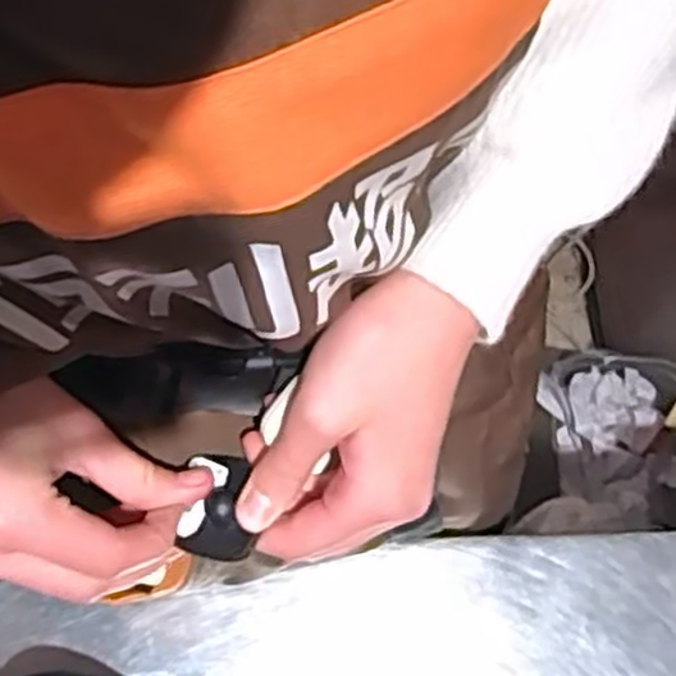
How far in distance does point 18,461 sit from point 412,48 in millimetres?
206

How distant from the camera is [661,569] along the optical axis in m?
0.587

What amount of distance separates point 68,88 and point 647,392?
110.9cm

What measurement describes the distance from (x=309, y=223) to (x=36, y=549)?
6.40 inches

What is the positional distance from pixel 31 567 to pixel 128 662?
23.8 cm

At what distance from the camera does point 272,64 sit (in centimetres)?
19.6

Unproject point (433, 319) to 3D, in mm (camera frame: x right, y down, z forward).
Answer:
(34, -7, 351)

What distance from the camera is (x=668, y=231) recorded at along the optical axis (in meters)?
1.231

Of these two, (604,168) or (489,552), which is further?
(489,552)

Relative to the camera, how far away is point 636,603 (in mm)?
580

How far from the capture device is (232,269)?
252 mm

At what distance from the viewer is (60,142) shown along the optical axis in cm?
20.5

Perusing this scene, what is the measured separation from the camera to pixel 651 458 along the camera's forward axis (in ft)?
3.818

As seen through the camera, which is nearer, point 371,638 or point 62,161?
point 62,161

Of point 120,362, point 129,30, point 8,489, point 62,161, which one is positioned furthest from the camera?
point 120,362

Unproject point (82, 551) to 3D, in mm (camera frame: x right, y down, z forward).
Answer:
(-91, 76, 334)

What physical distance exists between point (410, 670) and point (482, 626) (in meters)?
0.049

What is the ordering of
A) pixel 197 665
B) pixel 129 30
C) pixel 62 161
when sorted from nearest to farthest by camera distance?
pixel 129 30 < pixel 62 161 < pixel 197 665

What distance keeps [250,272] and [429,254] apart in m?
0.120

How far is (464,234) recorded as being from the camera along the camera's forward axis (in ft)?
1.190

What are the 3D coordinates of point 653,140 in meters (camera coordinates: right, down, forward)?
(0.124, -0.079, 0.385)

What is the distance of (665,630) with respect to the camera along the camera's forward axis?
0.576 metres

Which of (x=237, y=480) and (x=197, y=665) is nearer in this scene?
(x=237, y=480)
